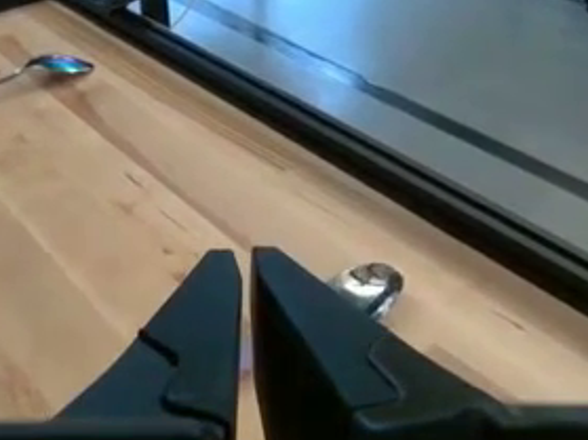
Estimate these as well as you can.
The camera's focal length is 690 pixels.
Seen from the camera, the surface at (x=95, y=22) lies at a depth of 60.8 cm.
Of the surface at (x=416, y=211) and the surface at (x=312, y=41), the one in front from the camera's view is the surface at (x=416, y=211).
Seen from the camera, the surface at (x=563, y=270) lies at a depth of 37.1 cm.
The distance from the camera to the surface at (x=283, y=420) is 8.4 cm.
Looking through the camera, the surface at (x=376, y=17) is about 269.3 cm away.
